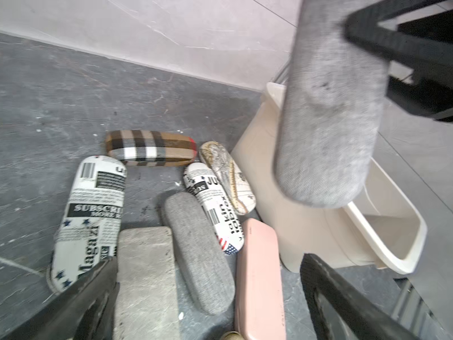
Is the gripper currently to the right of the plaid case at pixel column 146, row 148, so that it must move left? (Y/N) Y
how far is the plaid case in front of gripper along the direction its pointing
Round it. 9 in.
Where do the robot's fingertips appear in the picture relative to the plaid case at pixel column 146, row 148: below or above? Below.
